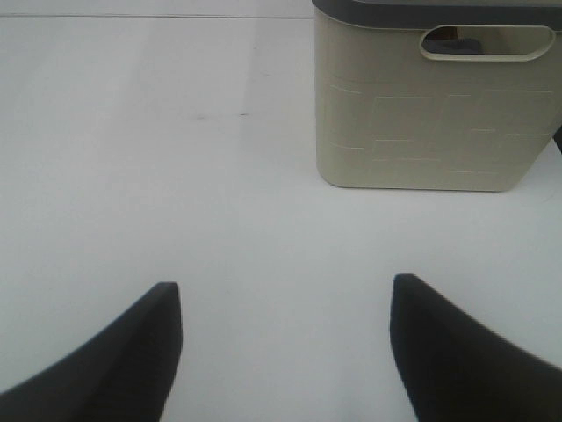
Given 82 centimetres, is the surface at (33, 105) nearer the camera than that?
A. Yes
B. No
A
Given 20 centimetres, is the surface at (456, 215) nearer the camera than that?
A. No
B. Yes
A
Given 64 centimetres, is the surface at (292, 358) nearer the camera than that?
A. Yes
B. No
A
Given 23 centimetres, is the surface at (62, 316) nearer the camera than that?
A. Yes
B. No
B
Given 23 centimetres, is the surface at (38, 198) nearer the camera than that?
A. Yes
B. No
B
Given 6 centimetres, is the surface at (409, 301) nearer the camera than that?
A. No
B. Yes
A
